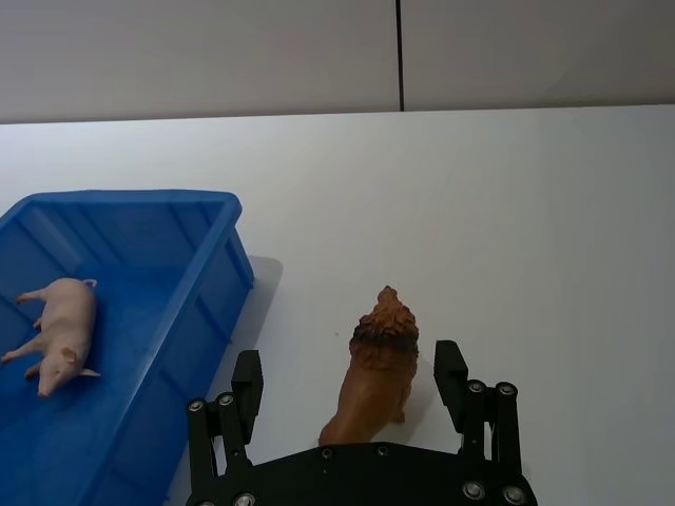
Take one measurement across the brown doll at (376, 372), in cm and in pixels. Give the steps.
Physical span ≈ 3.0 cm
Opposite edges: (350, 364), (411, 383)
Span in the image = √((411 − 350)² + (383 − 364)²) = 64 px
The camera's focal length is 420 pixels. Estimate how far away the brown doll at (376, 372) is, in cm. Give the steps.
Depth = focal length × physical span / span in the image = 420 × 3.0 / 64 = 19.7 cm
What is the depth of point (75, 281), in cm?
29.5
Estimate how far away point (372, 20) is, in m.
0.396
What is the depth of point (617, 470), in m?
0.188
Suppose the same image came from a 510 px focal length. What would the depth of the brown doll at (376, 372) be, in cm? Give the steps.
Depth = focal length × physical span / span in the image = 510 × 3.0 / 64 = 23.9 cm
